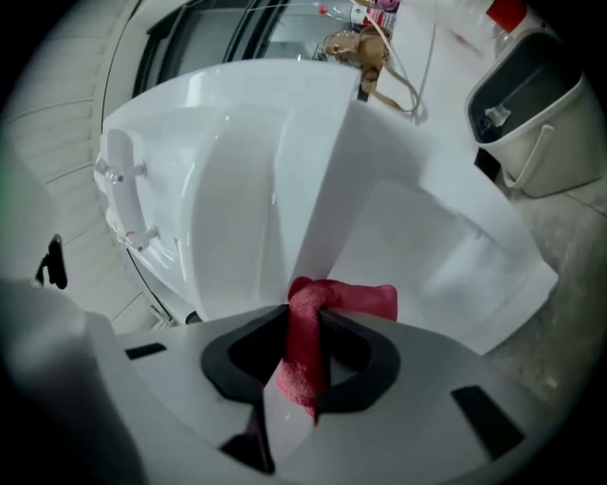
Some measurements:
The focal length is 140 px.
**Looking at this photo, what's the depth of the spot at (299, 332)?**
87 millimetres

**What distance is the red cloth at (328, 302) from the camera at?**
98 millimetres

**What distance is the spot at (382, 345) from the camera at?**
47 millimetres

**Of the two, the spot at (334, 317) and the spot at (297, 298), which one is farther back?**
the spot at (297, 298)

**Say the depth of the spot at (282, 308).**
91 millimetres

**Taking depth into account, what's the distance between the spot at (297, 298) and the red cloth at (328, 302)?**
23 millimetres

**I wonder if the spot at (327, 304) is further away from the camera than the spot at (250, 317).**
yes

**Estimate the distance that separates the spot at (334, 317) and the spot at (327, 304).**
21 millimetres

